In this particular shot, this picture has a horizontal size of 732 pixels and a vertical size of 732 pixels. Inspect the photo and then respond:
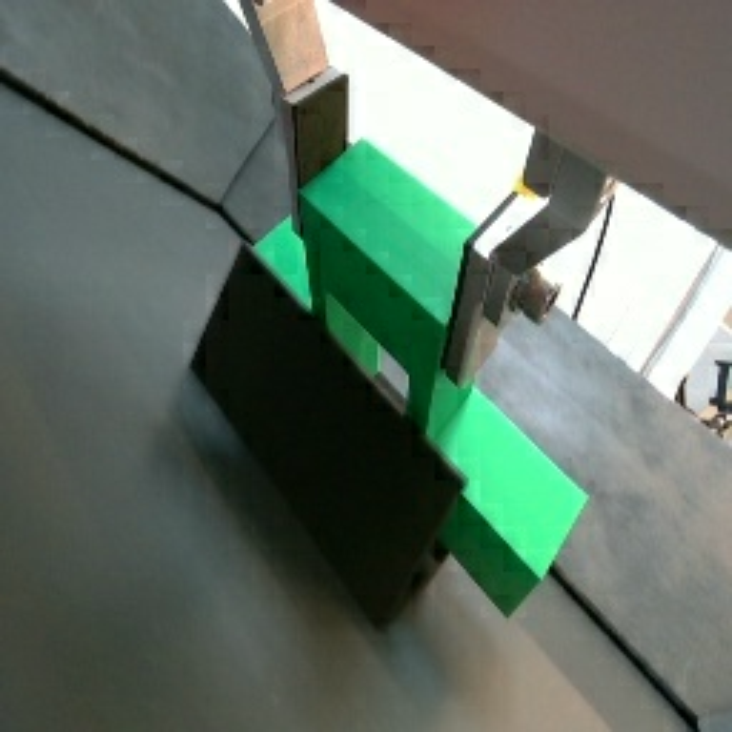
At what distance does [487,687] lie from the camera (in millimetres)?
168

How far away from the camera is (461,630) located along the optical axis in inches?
7.39

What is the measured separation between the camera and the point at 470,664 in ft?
0.565

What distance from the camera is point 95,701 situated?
8.1 cm

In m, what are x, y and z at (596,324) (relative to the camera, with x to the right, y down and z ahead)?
(0.289, -0.041, 0.539)

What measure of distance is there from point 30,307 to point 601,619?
1.209 ft

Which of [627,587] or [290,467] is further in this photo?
[627,587]

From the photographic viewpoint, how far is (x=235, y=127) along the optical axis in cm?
54.8

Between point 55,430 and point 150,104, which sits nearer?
point 55,430

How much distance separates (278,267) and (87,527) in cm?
12.9

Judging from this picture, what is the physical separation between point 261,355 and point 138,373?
46 millimetres

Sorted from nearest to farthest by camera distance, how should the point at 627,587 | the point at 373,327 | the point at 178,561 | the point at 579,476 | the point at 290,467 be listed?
the point at 178,561
the point at 373,327
the point at 290,467
the point at 627,587
the point at 579,476

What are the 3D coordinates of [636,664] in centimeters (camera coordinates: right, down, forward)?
(19.7, 15.6, 31.2)

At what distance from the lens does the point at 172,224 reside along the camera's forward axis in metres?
0.359

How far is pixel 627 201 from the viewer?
1.770ft

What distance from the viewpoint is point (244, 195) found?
53.3 centimetres

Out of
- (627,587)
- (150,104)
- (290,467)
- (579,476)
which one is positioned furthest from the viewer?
(150,104)

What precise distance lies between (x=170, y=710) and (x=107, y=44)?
1.481 feet

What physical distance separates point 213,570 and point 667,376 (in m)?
0.526

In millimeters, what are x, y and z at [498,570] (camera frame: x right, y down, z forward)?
(51, 55, 162)

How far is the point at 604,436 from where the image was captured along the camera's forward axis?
39.5cm

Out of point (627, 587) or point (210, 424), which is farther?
point (627, 587)

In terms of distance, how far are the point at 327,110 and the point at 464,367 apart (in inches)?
2.96
